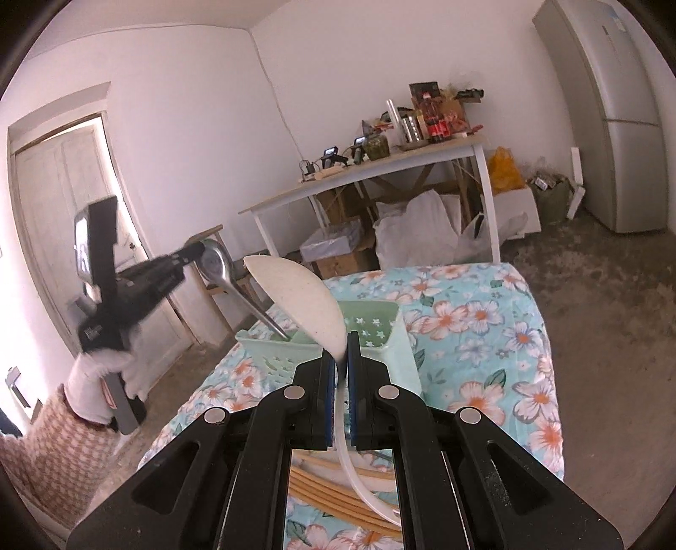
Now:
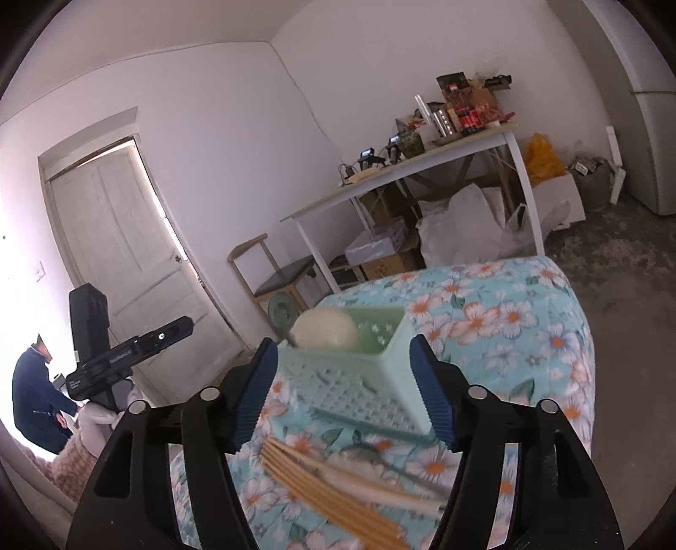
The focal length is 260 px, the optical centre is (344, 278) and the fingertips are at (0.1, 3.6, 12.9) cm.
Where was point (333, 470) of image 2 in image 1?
[320, 461]
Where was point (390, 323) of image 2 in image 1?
[378, 317]
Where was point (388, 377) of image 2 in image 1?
[390, 368]
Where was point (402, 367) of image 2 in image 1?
[403, 359]
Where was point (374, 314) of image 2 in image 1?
[368, 307]
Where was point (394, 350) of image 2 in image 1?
[395, 342]
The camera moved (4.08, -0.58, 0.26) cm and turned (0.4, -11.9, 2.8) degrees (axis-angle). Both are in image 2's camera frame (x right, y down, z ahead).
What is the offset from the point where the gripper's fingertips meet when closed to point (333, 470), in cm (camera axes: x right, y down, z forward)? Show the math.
Same point in image 1: (320, 461)
Lens distortion: noticeable, but triangulation still works here
Corrected for the turn = (320, 461) rotated by (-0.4, 11.9, -2.8) degrees = (383, 464)
Disparity in x = 383 - 333 = 50 px
Pixels from centre = 383 - 344 = 39 px
Depth = (focal length * move right - pixels from centre * move ahead) / disparity = (260 * 4.08 - 39 * 0.26) / 50 = (1060.8 - 10.14) / 50 = 1050.66 / 50 = 21.0 cm
Right of the camera ~ -1.1 cm
Down from the camera ~ 19.3 cm
From the fingertips = (right, down, depth) - fingertips = (-1.1, 19.3, 21.0) - (0.1, 3.6, 12.9) = (-1.2, 15.7, 8.1) cm
Between the fingers? no
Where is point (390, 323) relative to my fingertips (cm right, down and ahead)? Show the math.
Same point in image 1: (378, 317)
Lens distortion: small
Corrected for the turn = (378, 317) rotated by (-0.4, 11.9, -2.8) degrees = (437, 318)
Disparity in x = 437 - 390 = 47 px
Pixels from centre = 437 - 344 = 93 px
Depth = (focal length * move right - pixels from centre * move ahead) / disparity = (260 * 4.08 - 93 * 0.26) / 47 = (1060.8 - 24.18) / 47 = 1036.62 / 47 = 22.1 cm
Right of the camera = (x - centre x) * depth / focal length = (390 - 344) * 22.1 / 260 = 3.9 cm
Down from the camera = (y - centre y) * depth / focal length = (323 - 278) * 22.1 / 260 = 3.8 cm
From the fingertips = (right, down, depth) - fingertips = (3.9, 3.8, 22.1) - (0.1, 3.6, 12.9) = (3.8, 0.2, 9.2) cm
Between the fingers? no
